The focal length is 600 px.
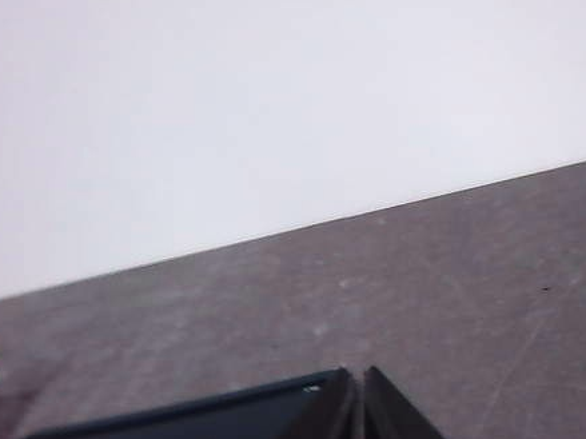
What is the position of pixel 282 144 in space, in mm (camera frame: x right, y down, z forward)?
(-12, -90, 732)

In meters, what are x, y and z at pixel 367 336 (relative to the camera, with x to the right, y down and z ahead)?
(0.060, 0.095, 0.480)

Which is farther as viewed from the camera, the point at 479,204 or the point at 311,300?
the point at 479,204

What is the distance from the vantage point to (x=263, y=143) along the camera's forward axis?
734 millimetres

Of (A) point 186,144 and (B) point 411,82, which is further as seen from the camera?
(A) point 186,144

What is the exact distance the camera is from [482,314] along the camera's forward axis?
1.501 ft

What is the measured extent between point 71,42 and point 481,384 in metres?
0.591

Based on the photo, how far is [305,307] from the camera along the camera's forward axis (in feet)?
1.858

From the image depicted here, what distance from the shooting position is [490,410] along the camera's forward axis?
13.92 inches

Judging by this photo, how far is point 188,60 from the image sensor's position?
28.00 inches

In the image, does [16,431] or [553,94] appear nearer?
[16,431]

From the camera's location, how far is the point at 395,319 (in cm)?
49.2

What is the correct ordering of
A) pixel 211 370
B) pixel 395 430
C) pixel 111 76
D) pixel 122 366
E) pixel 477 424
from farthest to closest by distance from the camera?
pixel 111 76, pixel 122 366, pixel 211 370, pixel 477 424, pixel 395 430

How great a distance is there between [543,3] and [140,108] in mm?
471

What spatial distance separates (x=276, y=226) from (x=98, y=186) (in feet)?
0.738

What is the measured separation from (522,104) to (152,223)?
0.476 metres

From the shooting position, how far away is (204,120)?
733 mm

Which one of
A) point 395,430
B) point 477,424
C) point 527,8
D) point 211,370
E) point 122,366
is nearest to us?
point 395,430

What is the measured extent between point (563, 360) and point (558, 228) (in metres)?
0.216

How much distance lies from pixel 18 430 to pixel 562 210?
536mm

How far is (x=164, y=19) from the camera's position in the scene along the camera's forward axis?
0.699m

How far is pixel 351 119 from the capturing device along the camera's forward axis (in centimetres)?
71.0

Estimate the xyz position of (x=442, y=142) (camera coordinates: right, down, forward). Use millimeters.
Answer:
(178, -93, 707)
